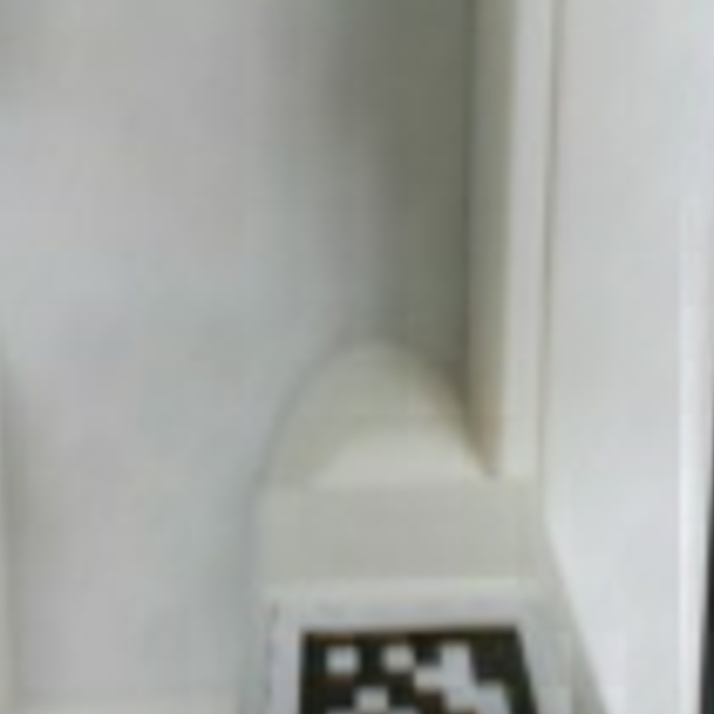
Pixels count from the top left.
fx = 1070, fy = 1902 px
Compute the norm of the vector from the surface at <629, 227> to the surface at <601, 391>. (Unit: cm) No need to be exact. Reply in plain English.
They're about 1 centimetre apart.
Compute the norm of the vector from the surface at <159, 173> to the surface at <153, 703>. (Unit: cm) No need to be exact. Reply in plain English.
They're about 4 centimetres apart.
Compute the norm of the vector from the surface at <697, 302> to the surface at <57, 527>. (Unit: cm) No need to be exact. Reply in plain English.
They're about 9 centimetres apart.
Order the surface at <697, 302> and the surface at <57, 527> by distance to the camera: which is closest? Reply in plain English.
It looks like the surface at <697, 302> is nearer.
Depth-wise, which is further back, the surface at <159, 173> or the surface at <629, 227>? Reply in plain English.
That would be the surface at <159, 173>.
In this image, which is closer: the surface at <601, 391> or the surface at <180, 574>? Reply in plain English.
It looks like the surface at <601, 391> is nearer.
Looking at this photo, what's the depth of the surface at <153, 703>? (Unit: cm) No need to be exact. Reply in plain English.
Looks like 15 centimetres.
